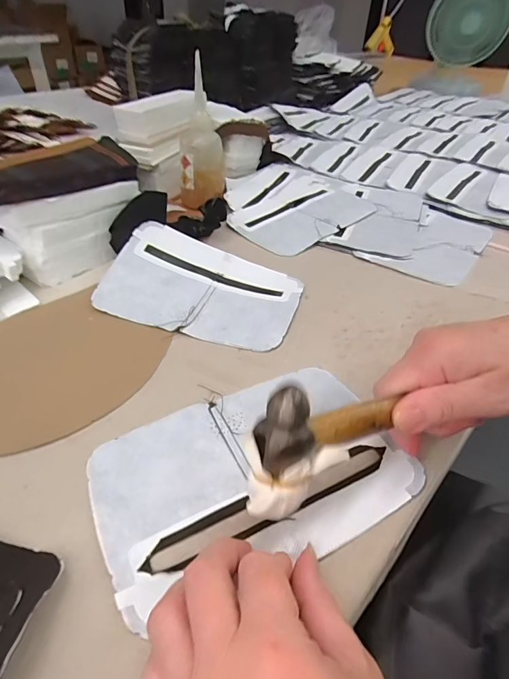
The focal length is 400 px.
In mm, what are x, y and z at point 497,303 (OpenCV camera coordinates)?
(246, -37, 407)

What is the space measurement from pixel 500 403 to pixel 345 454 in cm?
8.8

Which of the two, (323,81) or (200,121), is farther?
(323,81)

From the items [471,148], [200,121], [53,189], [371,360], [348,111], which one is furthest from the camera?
[348,111]

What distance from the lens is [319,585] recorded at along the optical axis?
0.197 m

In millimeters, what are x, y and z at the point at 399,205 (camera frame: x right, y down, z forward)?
(215, -199, 596)

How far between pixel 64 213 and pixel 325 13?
2.057 m

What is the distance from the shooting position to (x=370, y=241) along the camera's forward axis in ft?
1.657

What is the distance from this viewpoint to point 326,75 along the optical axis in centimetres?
100.3

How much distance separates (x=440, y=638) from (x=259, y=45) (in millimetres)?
1093

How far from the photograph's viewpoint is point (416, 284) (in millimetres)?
444

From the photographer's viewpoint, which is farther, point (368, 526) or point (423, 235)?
point (423, 235)

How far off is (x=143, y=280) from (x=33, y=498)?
0.235 meters

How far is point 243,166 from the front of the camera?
0.665 meters

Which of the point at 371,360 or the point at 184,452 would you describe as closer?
the point at 184,452

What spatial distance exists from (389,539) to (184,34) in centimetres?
87.9

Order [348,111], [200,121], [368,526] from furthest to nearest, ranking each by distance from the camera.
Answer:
[348,111], [200,121], [368,526]

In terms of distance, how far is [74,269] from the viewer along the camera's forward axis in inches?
17.56

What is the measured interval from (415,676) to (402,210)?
52.7cm

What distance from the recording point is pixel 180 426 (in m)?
0.287

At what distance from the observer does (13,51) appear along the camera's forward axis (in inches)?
42.33

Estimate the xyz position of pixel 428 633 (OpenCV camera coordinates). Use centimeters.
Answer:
(14.2, 24.0, 32.7)

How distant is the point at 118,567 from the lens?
0.700 ft
